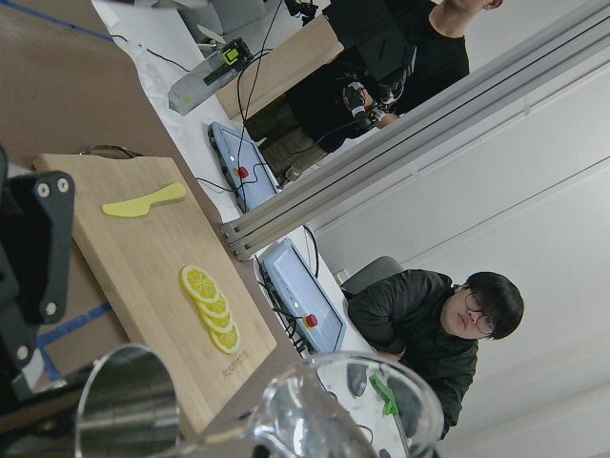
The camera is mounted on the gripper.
Query: In this photo, does point (101, 186) lie less than 0.3 metres from the point the shot was taken from?
Result: No
Query: Judging by depth only, is point (464, 254) nearer to the viewer than point (32, 213)?
Result: No
Query: Next: depth of point (559, 230) minus depth of point (462, 305). (Unit: m)
Result: Around 1.01 metres deeper.
Query: From this vantage point, how far off is point (367, 223)? (Unit: m)
Result: It's roughly 2.64 metres from the lens.
Query: Report the depth value at point (428, 173). (Unit: m)
Result: 2.49 metres or so.
Query: how far is point (428, 173) from point (367, 223) in real life
(Unit: m)
Result: Straight line: 0.45 metres.
Query: Estimate the distance that separates point (32, 213) and point (101, 186). (Unit: m)
Result: Roughly 0.37 metres.
